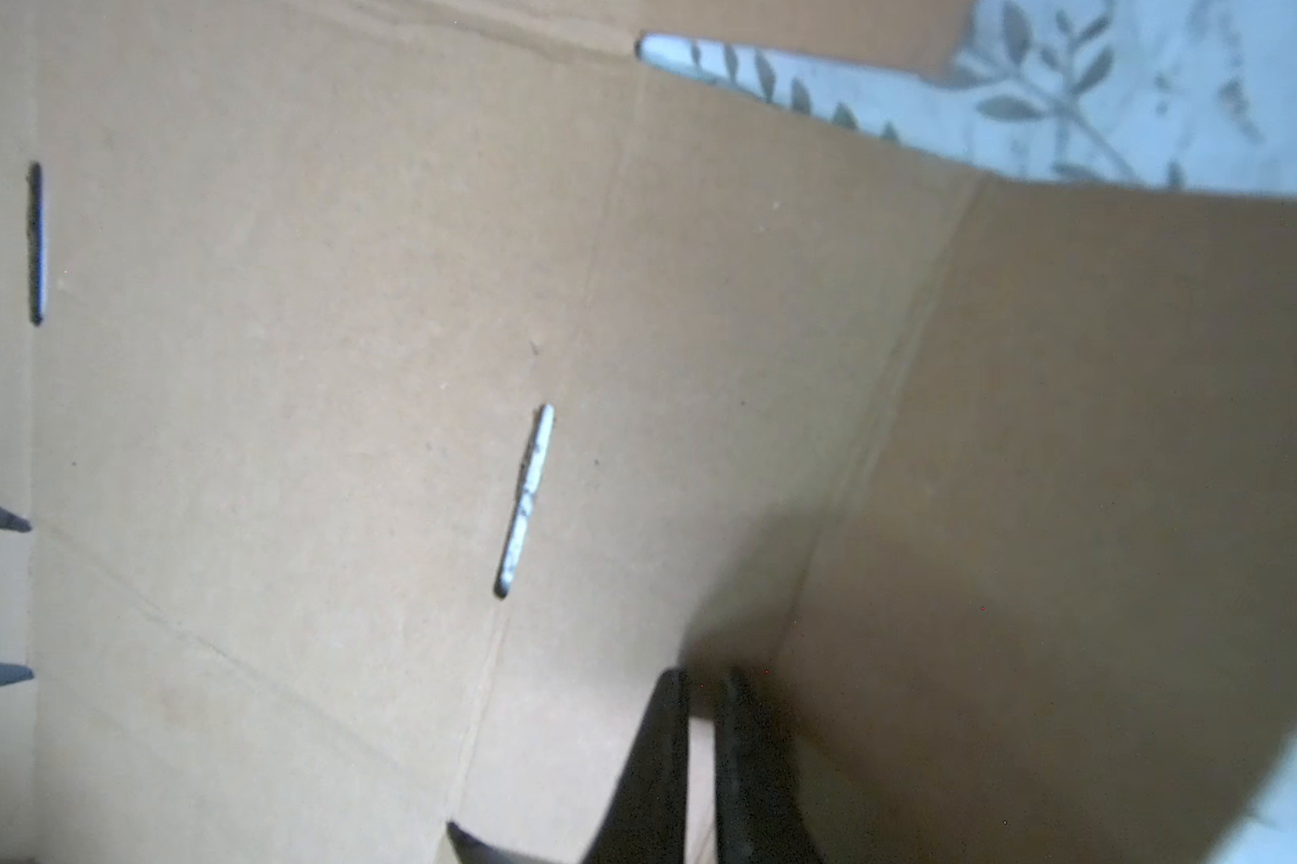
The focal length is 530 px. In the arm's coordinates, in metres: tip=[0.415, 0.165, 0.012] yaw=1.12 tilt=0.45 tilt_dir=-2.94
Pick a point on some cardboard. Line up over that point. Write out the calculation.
Cardboard: at (1029, 462)
Where the gripper would land: (711, 695)
Error right in the picture ≈ 0.048 m
Error up in the picture ≈ 0.045 m
Picture right, in the arm's axes = (cos(yaw), sin(yaw)) = (cos(1.12), sin(1.12)) = (0.436, 0.900)
Picture up, in the arm's axes = (-sin(yaw), cos(yaw)) = (-0.900, 0.436)
Move = error right · picture right + error up · picture up = 0.048 · (0.436, 0.900) + 0.045 · (-0.900, 0.436) = (-0.020, 0.063) m
Goal = tip + move = (0.415, 0.165) + (-0.020, 0.063) = (0.395, 0.228) m
Length of the move = √((-0.020)² + 0.063²) = 0.066 m
Lined up already (within 0.02 m)? 0.066 ≥ 0.02, so no
